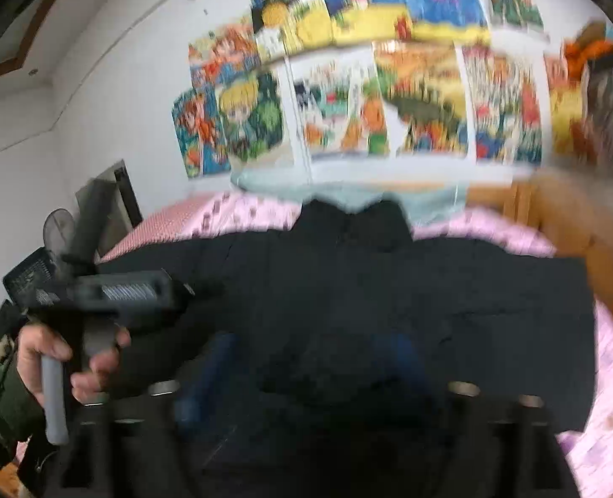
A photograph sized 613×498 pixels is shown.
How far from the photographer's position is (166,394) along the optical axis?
6.6 centimetres

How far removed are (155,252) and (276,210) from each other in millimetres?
284

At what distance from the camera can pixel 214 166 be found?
963 millimetres

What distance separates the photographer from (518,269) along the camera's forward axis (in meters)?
0.24

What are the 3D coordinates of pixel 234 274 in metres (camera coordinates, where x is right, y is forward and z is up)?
(-0.121, 0.429, -0.042)

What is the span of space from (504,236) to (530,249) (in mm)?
57

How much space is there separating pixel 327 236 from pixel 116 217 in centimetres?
136.1

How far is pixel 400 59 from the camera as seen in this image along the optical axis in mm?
577

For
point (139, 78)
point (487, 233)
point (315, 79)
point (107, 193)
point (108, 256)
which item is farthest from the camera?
point (139, 78)

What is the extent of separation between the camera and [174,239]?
18.86 inches

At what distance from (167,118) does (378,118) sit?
2.854ft

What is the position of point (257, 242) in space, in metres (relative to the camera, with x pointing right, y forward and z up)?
(-0.091, 0.483, 0.013)

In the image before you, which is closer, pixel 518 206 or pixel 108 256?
pixel 108 256

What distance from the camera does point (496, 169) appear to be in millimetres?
619

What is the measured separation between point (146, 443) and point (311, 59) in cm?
89.4

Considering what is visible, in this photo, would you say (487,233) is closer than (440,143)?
Yes

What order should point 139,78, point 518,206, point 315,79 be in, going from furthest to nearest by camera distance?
point 139,78
point 315,79
point 518,206

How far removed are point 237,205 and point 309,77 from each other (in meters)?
0.48

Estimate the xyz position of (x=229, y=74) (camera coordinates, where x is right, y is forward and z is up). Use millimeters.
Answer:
(-278, 757, 632)

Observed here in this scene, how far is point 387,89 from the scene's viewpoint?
2.093ft

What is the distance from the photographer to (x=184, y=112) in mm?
886

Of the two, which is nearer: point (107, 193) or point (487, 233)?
point (107, 193)

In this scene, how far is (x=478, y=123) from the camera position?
58.2 cm
